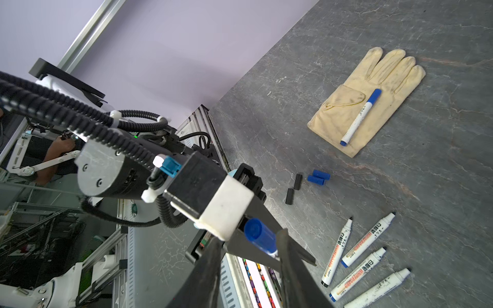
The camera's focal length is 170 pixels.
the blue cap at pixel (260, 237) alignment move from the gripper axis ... Right by 0.009 metres, down by 0.022 metres.
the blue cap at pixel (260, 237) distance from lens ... 0.124 metres.
